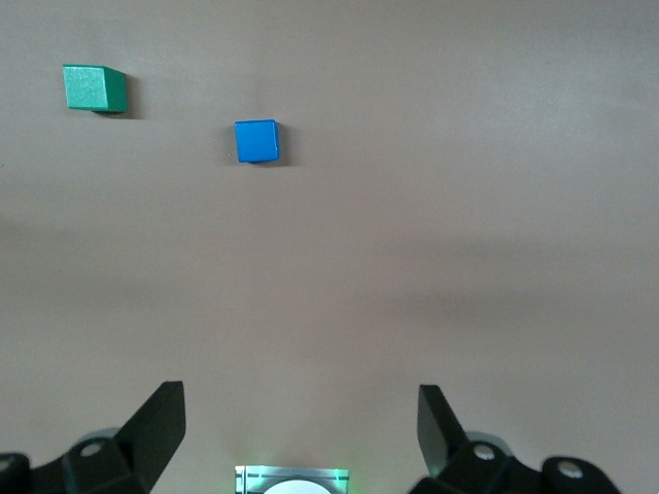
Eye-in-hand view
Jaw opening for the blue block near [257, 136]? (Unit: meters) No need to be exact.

It measures about 0.05 m.

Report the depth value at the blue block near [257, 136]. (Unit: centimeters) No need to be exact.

Somewhere near 49 cm.

